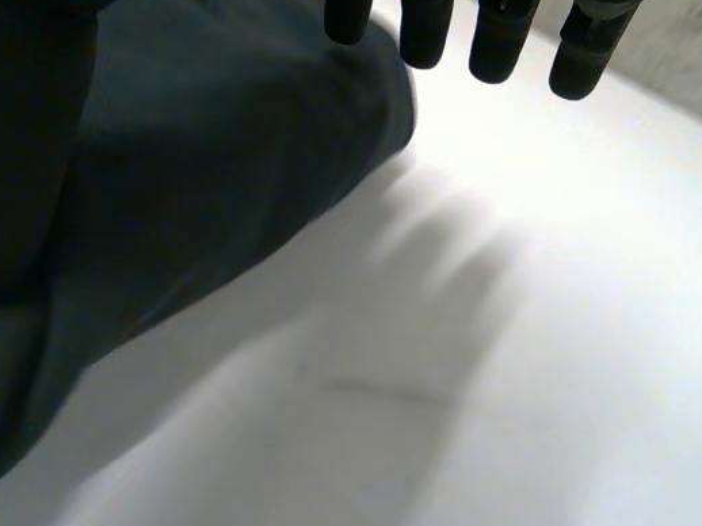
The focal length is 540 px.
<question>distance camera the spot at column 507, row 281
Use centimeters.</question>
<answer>22.5</answer>
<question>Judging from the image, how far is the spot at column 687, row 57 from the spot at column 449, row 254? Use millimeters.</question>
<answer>434</answer>
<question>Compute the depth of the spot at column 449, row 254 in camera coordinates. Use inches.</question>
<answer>8.9</answer>
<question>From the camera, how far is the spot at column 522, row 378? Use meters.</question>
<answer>0.187</answer>
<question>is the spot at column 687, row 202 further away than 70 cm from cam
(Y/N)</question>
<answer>N</answer>
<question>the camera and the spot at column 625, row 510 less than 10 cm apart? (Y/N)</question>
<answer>N</answer>
